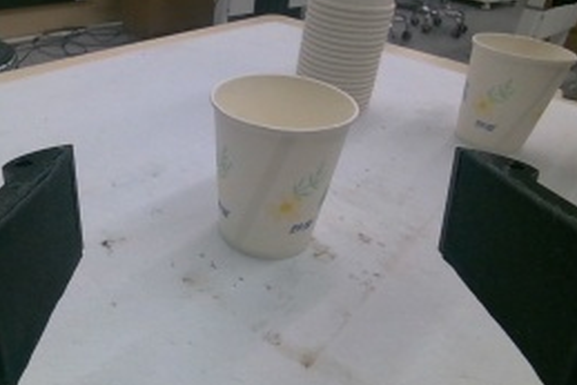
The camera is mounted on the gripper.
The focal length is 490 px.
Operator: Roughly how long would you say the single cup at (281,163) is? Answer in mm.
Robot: 98 mm
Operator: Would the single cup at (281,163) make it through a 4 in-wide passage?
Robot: yes
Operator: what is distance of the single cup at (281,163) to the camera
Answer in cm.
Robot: 22.2 cm
